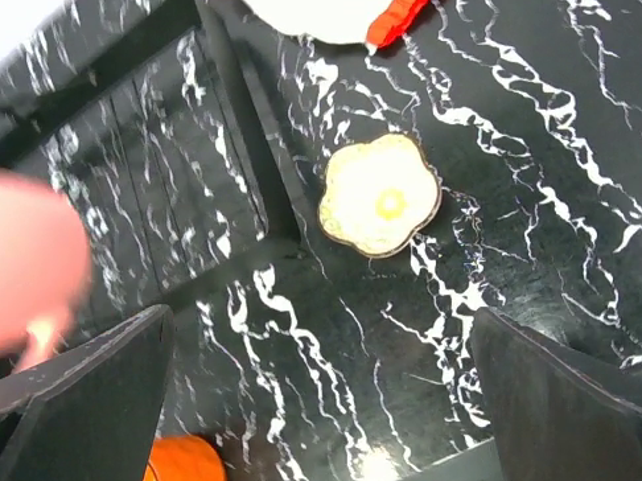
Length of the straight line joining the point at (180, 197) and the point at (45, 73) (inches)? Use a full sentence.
The straight-line distance between the point at (180, 197) and the point at (45, 73) is 12.7 in.
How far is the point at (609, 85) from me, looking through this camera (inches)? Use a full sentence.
From where the picture was taken, the point at (609, 85) is about 14.9 in away.
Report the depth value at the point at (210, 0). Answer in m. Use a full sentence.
The distance from the camera to the point at (210, 0) is 0.583 m.
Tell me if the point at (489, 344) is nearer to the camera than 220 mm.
Yes.
